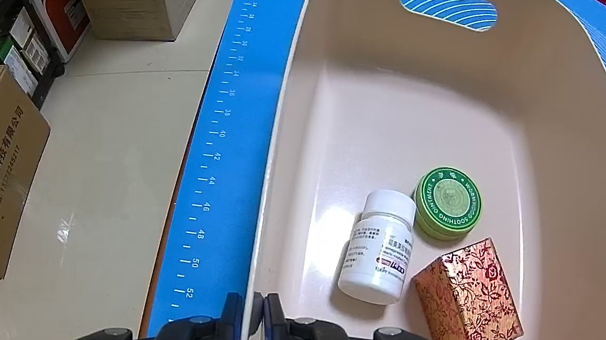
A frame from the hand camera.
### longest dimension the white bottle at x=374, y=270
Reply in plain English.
I make the white bottle at x=374, y=270 about 6.5 centimetres.

